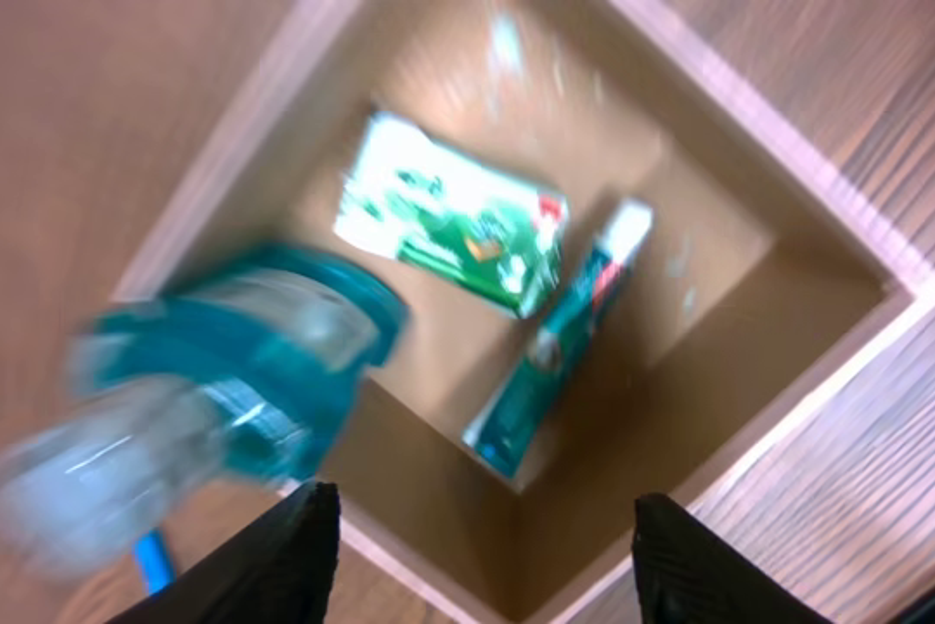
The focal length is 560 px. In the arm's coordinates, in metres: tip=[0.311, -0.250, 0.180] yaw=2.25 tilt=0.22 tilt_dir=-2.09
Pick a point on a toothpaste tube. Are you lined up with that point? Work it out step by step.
Toothpaste tube: pixel (499, 434)
Spot straight below the gripper: (512, 302)
Offset right in the picture: about -0.006 m
Offset up in the picture: about -0.072 m
Picture right, in the arm's axes = (cos(yaw), sin(yaw)) = (cos(2.25), sin(2.25)) = (-0.628, 0.778)
Picture up, in the arm's axes = (-sin(yaw), cos(yaw)) = (-0.778, -0.628)
Move = offset right * picture right + offset up * picture up = -0.006 * (-0.628, 0.778) + (-0.072) * (-0.778, -0.628) = (0.060, 0.041) m
Goal = tip + move = (0.311, -0.250) + (0.060, 0.041) = (0.371, -0.209) m
Length of the move = sqrt(0.060^2 + 0.041^2) = 0.073 m
Lined up (within 0.02 m)? 0.073 >= 0.02, so no
